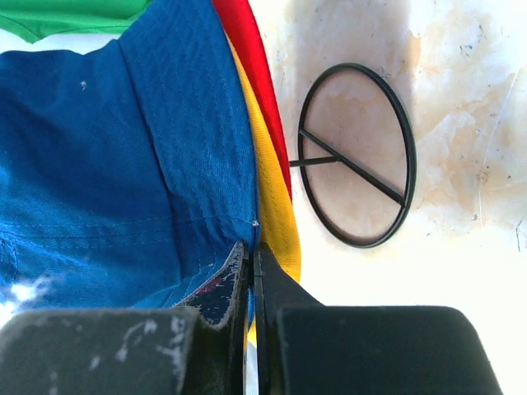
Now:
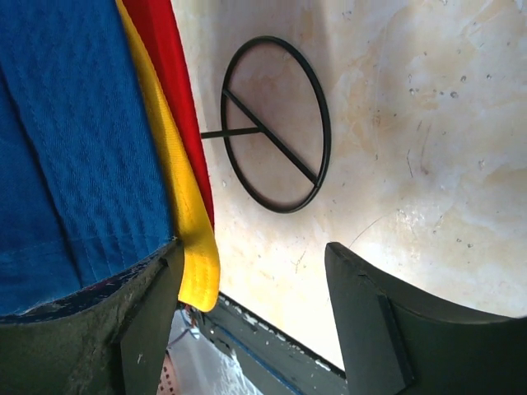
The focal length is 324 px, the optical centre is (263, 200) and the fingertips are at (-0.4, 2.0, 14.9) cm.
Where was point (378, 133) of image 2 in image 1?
[482, 192]
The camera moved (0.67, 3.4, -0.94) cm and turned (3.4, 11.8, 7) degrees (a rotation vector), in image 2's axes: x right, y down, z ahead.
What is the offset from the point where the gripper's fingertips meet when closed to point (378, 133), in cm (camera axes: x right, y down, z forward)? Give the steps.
Same point in image 1: (482, 192)
Lens distortion: small
Without the rotation = (482, 192) rotated by (-3.4, -11.8, -7) degrees = (394, 191)
Disparity in y = 191 - 133 = 58 px
Pixels from centre = 191 - 200 = -9 px
Depth = (focal length * move down - pixels from centre * move ahead) / disparity = (324 * 3.4 - (-9) * (-0.94)) / 58 = (1101.6 - 8.46) / 58 = 1093.14 / 58 = 18.8 cm
Right of the camera = (x - centre x) * depth / focal length = (378 - 263) * 18.8 / 324 = 6.7 cm
Down from the camera = (y - centre y) * depth / focal length = (133 - 200) * 18.8 / 324 = -3.9 cm
From the fingertips = (right, down, depth) - fingertips = (6.7, -3.9, 18.8) - (-0.4, 2.0, 14.9) = (7.1, -5.9, 3.9) cm
Between the fingers? no
